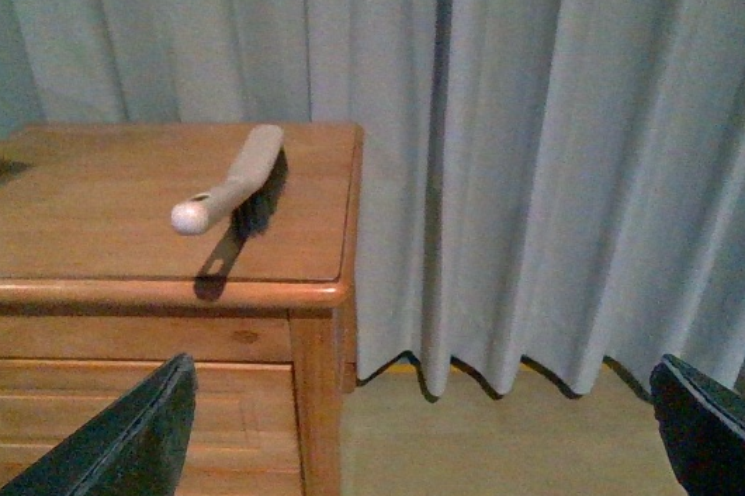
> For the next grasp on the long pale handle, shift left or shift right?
Left
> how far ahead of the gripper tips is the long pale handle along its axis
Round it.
10 inches
